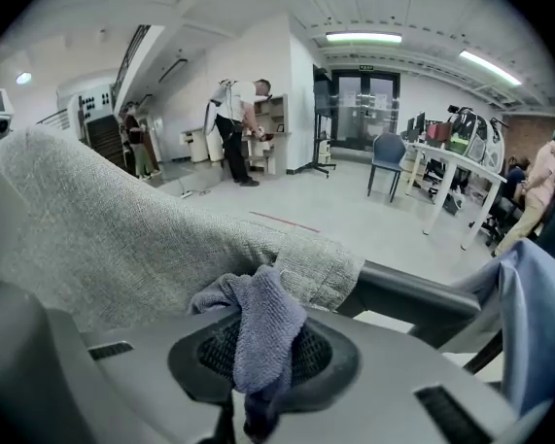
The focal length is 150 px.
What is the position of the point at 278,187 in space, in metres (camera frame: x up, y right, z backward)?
(0.492, 0.017, -2.102)

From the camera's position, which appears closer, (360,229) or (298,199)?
(360,229)

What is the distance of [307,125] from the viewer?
2678 mm

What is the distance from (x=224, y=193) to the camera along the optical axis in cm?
202.5

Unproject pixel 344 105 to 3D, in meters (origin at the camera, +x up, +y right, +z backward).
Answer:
(3.580, 2.082, -3.690)

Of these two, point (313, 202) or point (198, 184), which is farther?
point (198, 184)

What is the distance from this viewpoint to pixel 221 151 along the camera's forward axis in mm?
2867

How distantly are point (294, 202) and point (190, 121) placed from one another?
386.6 cm

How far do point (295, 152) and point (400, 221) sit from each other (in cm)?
202.7

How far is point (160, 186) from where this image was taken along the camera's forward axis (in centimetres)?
170.1

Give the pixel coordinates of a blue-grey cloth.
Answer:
[262,332]

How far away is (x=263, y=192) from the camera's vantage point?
77.61 inches

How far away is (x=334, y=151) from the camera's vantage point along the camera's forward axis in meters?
4.464

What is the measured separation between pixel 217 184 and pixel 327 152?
252.4cm

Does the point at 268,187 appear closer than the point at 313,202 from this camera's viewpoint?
No

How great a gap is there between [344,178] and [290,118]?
1.394 m

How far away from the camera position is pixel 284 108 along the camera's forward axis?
2.079 meters

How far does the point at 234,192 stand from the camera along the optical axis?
6.659 feet
